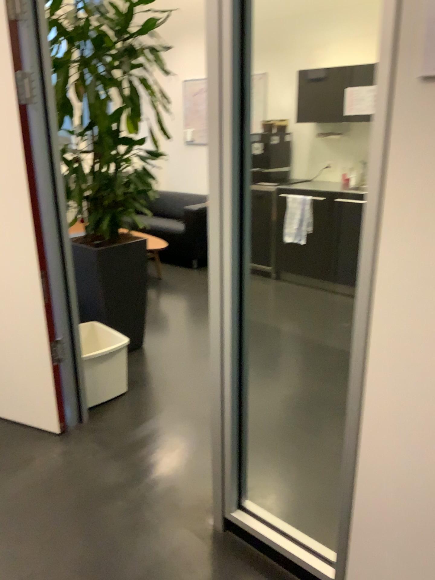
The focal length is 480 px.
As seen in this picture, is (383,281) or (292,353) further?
(292,353)

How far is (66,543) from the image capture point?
1701 millimetres

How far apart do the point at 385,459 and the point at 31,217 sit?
164 cm

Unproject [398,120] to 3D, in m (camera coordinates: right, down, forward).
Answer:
(0.38, -0.34, 1.02)

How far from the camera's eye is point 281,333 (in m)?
3.43

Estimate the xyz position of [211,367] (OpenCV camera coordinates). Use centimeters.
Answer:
(-4, 50, 291)

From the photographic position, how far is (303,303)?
397cm

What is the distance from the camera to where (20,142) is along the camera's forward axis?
1959 millimetres

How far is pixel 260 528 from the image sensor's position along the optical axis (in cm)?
164

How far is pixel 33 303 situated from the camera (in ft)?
7.18

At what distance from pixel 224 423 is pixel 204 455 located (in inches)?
23.9

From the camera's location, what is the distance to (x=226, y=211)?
139 cm

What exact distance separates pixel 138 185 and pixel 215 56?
1.59 meters

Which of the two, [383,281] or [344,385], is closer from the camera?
[383,281]

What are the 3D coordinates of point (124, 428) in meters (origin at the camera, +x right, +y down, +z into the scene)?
(-0.45, 0.70, 2.35)

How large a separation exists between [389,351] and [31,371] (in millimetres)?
1767

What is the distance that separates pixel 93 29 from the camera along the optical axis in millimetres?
2564

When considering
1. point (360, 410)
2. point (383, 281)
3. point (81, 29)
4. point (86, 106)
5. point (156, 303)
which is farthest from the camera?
point (156, 303)

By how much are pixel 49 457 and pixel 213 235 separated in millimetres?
1348

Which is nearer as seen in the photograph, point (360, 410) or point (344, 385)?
point (360, 410)

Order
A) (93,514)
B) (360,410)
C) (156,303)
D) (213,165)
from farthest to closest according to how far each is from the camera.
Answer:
(156,303) > (93,514) > (213,165) > (360,410)

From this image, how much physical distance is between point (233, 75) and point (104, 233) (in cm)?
172

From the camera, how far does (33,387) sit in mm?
2344
